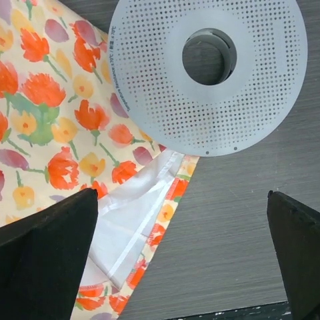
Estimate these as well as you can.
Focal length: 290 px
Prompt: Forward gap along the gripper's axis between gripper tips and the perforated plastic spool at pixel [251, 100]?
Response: ~6.1in

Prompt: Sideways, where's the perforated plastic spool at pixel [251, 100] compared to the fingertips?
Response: Right: 2.7in

